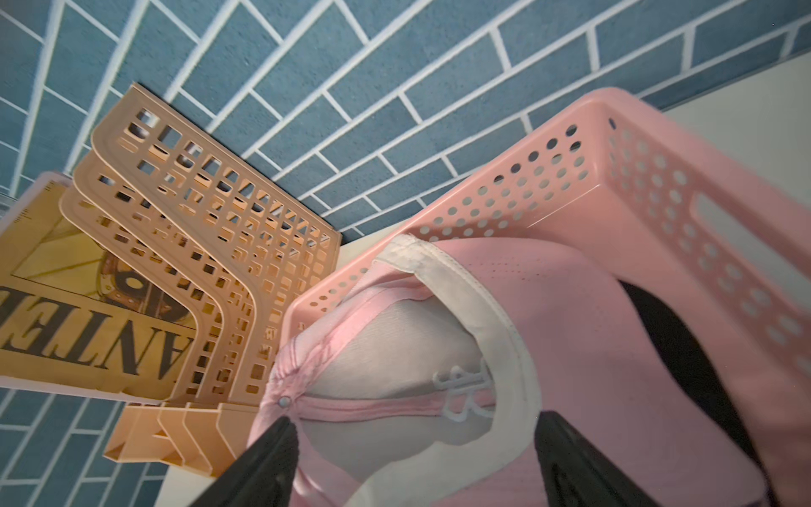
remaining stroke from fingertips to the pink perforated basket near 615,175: 17.8 cm.
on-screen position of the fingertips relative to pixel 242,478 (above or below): Above.
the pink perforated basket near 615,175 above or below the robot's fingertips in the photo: Above.
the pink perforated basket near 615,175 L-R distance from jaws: Right by 16.7 cm.
